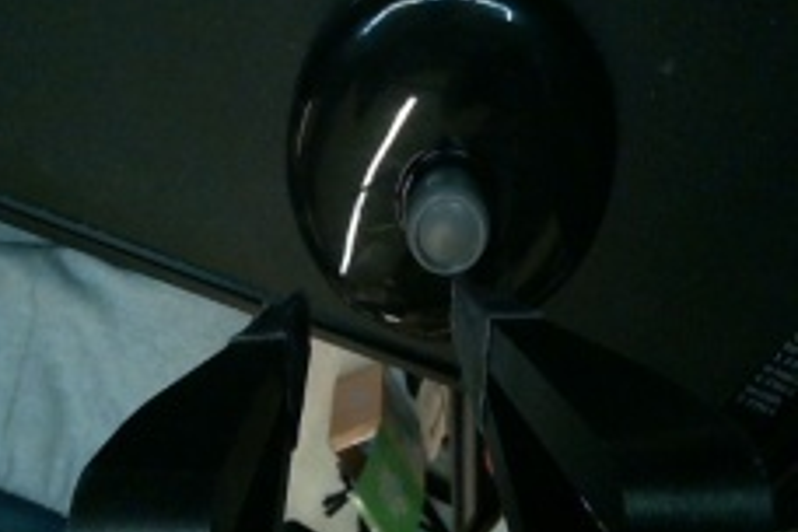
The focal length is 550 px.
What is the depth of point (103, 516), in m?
0.070
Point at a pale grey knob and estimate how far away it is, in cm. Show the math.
Position in the image: (449, 222)
Edge pixels: (408, 233), (484, 208)
Size in the image = √((484 − 408)² + (233 − 208)²) = 80 px
Real size ≈ 2.6 cm
Depth = focal length × real size / size in the image = 550 × 2.6 / 80 = 17.9 cm
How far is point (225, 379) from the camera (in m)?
0.098
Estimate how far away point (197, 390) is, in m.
0.094
